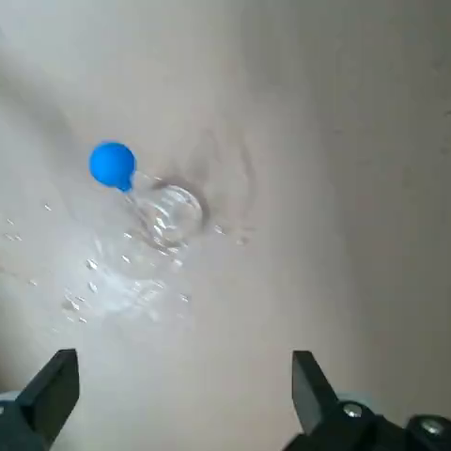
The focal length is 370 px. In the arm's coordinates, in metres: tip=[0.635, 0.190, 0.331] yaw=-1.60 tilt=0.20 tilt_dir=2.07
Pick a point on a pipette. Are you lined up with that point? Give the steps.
Pipette: pixel (112, 163)
Spot straight below the gripper: (244, 216)
Error right in the picture ≈ -0.080 m
Error up in the picture ≈ 0.076 m
Picture right, in the arm's axes = (cos(yaw), sin(yaw)) = (cos(-1.60), sin(-1.60)) = (-0.029, -1.000)
Picture up, in the arm's axes = (-sin(yaw), cos(yaw)) = (1.000, -0.029)
Move = error right × picture right + error up × picture up = -0.080 × (-0.029, -1.000) + 0.076 × (1.000, -0.029) = (0.078, 0.078) m
Goal = tip + move = (0.635, 0.190) + (0.078, 0.078) = (0.713, 0.268) m
Length of the move = √(0.078² + 0.078²) = 0.110 m
Lined up (within 0.02 m)? 0.110 ≥ 0.02, so no
